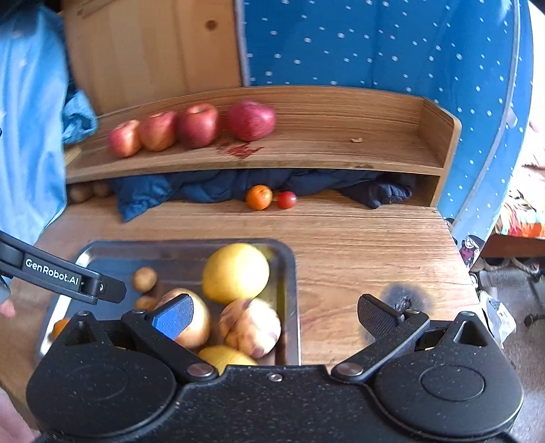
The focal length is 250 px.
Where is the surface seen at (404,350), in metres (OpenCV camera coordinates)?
(0.041, 0.036, 0.067)

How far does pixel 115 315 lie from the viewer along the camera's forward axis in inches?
9.24

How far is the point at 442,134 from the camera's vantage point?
0.900ft

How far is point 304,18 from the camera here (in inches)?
9.94

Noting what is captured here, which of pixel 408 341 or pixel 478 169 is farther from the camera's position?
pixel 478 169

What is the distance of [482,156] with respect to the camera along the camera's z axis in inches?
12.24

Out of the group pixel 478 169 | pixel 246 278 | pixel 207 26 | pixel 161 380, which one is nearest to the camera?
pixel 161 380

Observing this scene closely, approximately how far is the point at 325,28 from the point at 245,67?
135mm

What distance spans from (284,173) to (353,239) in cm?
12.8

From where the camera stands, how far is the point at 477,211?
0.38 m

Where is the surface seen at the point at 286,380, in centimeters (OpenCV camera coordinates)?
(0.3, 3.5, 5.4)

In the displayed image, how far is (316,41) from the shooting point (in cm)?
27.8

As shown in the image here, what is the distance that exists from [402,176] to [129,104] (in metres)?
0.48

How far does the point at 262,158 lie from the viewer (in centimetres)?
31.5

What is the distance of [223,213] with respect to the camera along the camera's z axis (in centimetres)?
34.6

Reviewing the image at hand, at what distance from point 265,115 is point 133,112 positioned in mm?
254

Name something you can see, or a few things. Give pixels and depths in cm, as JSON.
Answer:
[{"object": "blue dotted panel", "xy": [375, 44], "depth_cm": 27.2}]

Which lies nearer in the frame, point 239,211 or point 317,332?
point 317,332
